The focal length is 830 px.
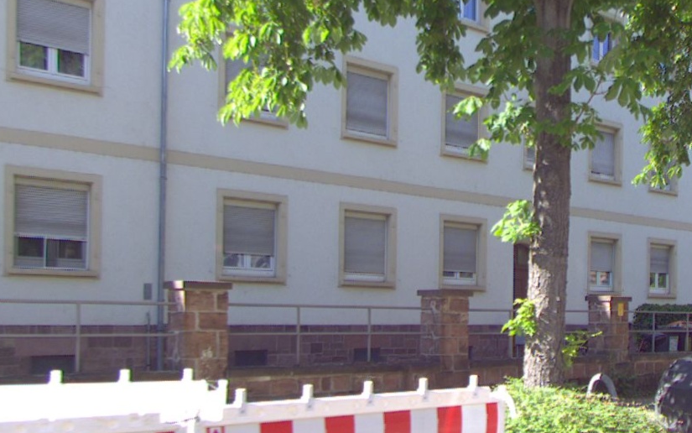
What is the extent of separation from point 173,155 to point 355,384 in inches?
274

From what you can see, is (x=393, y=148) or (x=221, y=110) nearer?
(x=221, y=110)

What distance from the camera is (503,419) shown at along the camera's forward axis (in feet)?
19.9

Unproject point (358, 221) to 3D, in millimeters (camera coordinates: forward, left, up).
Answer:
(17980, -310, -131)

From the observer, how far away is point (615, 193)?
22648 mm

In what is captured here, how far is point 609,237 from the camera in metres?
22.6

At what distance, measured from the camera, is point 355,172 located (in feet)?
58.3

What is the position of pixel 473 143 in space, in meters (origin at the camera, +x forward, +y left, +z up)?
(7.09, -1.10, 0.60)

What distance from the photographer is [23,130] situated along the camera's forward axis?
46.7ft

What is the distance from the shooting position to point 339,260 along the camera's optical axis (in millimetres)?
17401

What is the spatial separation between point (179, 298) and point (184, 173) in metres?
6.77

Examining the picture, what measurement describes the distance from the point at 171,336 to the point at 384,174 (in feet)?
31.3

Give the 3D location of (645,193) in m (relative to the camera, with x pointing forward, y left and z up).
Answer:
(23.43, -8.63, 0.67)

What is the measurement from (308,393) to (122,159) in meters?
6.98

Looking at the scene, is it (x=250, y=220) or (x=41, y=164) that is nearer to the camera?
(x=41, y=164)

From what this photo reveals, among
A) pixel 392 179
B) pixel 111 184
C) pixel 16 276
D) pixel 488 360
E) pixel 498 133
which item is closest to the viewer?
pixel 498 133

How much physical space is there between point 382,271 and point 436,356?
7.17 meters

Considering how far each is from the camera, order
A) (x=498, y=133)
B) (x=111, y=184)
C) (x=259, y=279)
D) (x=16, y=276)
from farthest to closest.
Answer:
(x=259, y=279) → (x=111, y=184) → (x=16, y=276) → (x=498, y=133)

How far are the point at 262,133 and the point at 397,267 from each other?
408cm

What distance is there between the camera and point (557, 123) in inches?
257

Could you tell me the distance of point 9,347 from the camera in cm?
1380

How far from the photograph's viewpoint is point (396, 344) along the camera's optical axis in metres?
18.0

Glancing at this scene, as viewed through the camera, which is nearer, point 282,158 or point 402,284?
point 282,158
